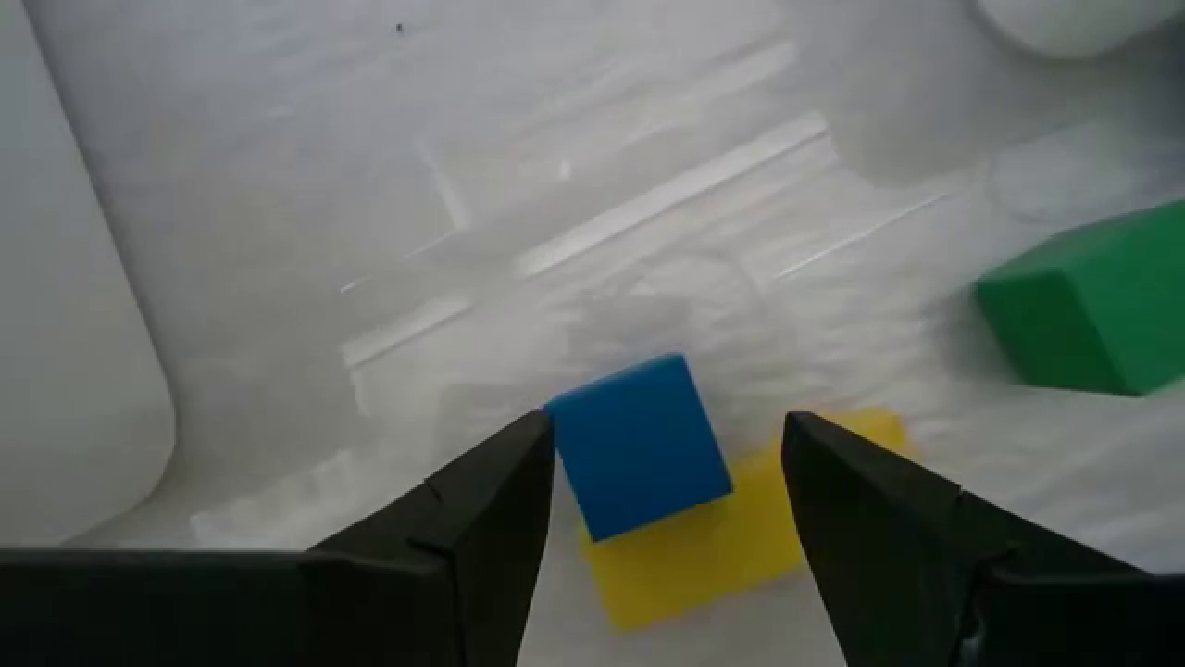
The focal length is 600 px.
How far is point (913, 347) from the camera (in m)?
0.149
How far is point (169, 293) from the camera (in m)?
0.155
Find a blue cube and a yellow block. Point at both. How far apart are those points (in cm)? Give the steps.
Blue cube: at (636, 441), depth ~ 12.1 cm
Yellow block: at (723, 547), depth ~ 13.4 cm
Gap across the image ~ 3.3 cm
Depth gap = 13.4 - 12.1 = 1.3 cm
Distance = sqrt(gap across the image**2 + depth gap**2) = sqrt(3.3**2 + 1.3**2) = 3.5 cm
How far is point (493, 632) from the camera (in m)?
0.075
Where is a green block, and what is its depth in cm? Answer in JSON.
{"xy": [1084, 299], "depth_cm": 11.7}
